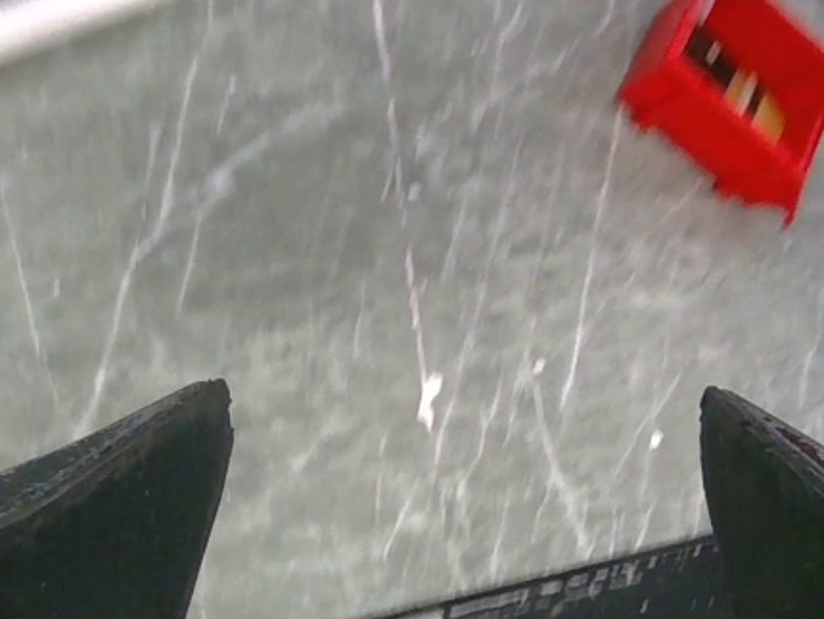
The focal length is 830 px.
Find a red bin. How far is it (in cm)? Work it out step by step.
Position in the image: (702, 146)
Edge pixels: (690, 160), (802, 24)
Apparent size = √((802 - 690)² + (160 - 24)²) = 176 px
Actual size ≈ 13.5 cm
Depth = focal length × actual size / apparent size = 830 × 13.5 / 176 = 63.7 cm
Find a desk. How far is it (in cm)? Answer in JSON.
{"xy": [261, 280], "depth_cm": 48.5}
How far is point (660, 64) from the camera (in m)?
0.58
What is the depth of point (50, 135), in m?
0.45
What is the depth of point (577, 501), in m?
0.56
